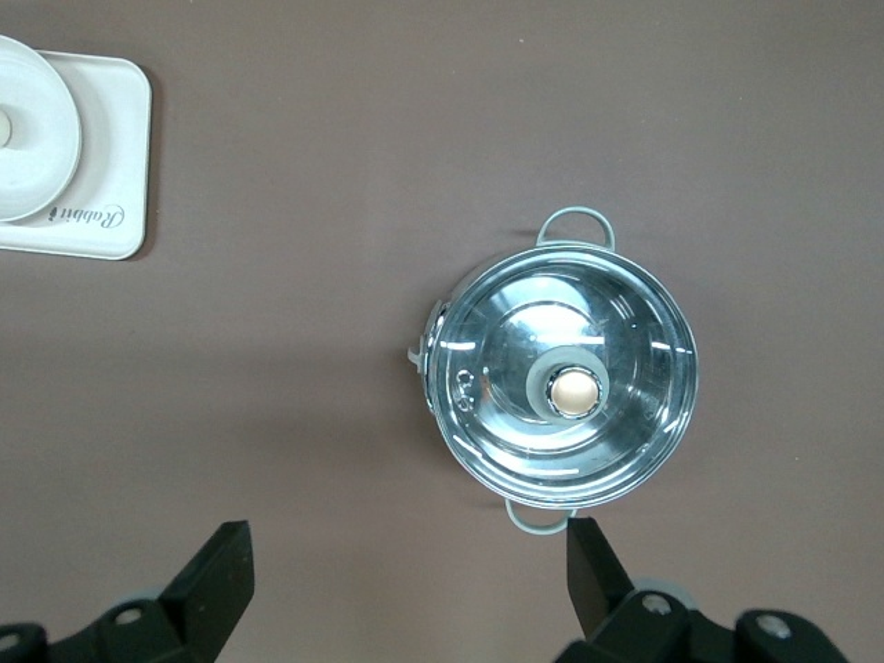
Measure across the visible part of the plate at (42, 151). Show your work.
True size ≈ 16.6 cm
Opposite edges: (40, 55), (40, 209)
Size in the image = 209 - 55 = 154 px
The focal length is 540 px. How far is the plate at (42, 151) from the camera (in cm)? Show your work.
Distance from the camera = focal length * true size / size in the image = 540 * 16.6 / 154 = 58.2 cm
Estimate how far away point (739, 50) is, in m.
0.58
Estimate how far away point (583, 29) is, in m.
0.58
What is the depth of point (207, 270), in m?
0.61
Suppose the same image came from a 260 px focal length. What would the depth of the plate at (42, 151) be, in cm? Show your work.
Distance from the camera = focal length * true size / size in the image = 260 * 16.6 / 154 = 28.0 cm
